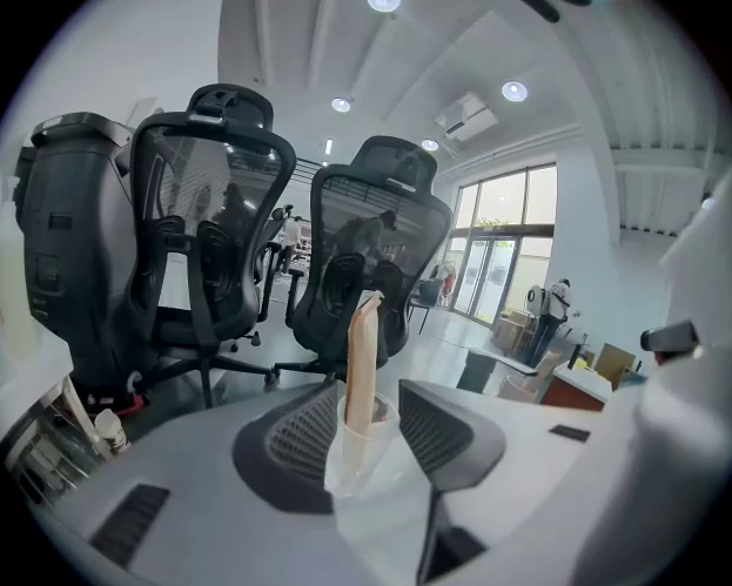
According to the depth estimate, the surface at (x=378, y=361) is 636 millimeters from the camera.
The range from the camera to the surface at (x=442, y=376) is 1419 millimeters.
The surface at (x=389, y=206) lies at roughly 546 millimeters from the camera.
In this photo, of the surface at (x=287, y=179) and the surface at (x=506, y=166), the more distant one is the surface at (x=506, y=166).
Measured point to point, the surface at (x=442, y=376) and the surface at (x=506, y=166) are 5524 millimeters apart.
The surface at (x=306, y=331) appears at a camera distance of 604 millimeters.
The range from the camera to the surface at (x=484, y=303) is 4107 millimeters.
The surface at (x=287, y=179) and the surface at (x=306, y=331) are 494 millimeters apart.
